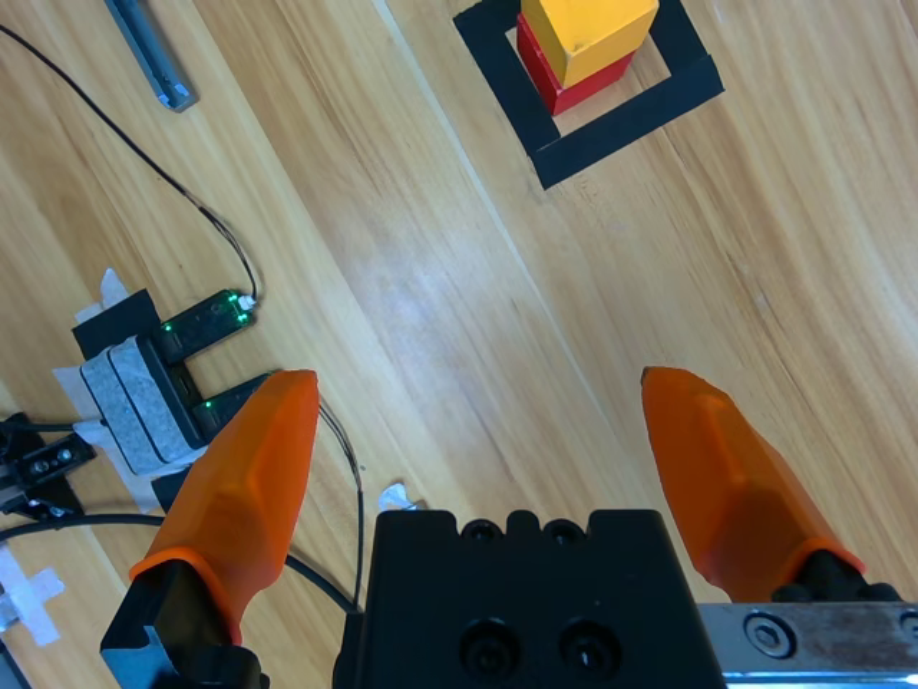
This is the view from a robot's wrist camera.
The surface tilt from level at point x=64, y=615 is 0 deg.
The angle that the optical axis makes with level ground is 82 deg.
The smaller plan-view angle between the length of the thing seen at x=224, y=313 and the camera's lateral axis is 25 deg.
